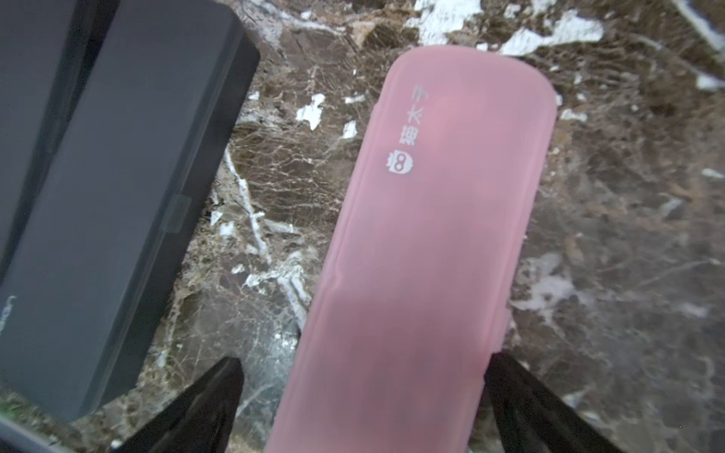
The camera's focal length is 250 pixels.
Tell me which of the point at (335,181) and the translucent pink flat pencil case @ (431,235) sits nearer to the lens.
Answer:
the translucent pink flat pencil case @ (431,235)
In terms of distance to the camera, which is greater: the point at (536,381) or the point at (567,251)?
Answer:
the point at (567,251)
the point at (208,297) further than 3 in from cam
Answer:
yep
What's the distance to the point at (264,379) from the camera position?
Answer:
5.0 in
